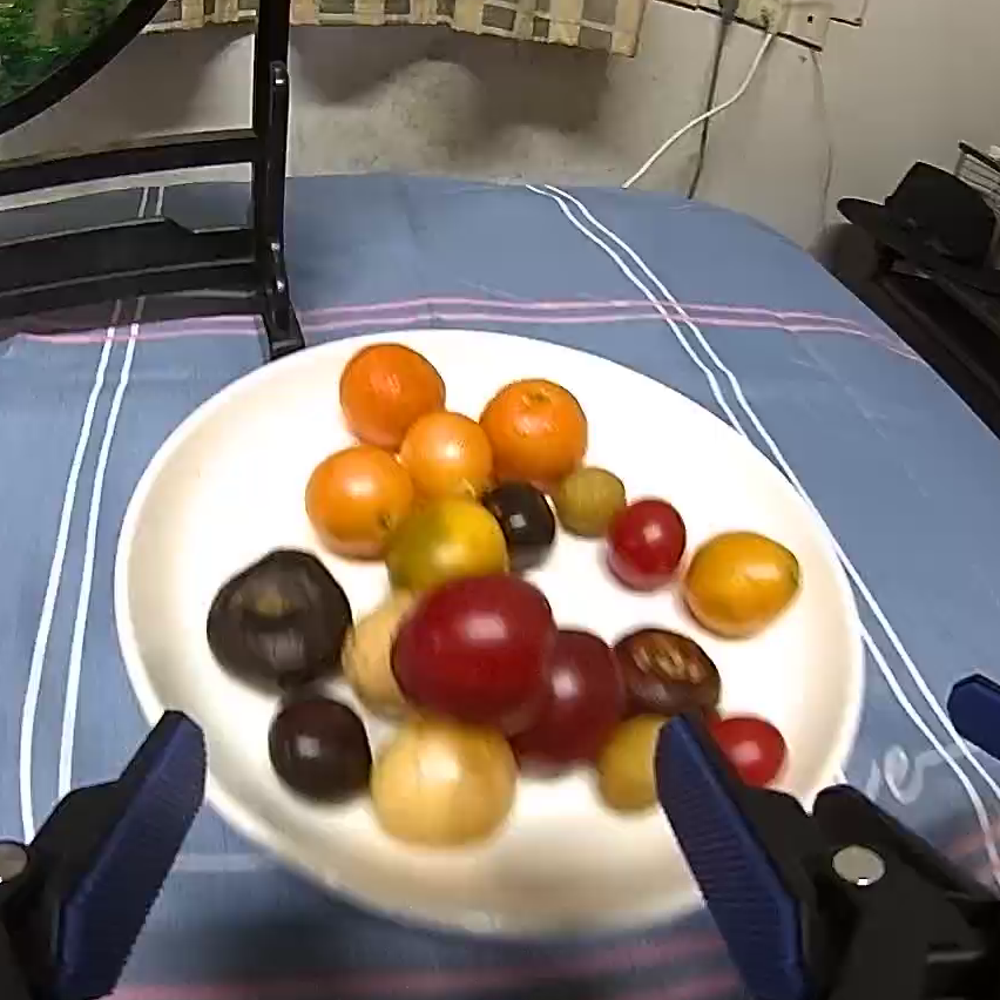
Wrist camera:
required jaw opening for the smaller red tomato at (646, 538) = 0.029m
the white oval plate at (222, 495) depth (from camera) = 0.256m
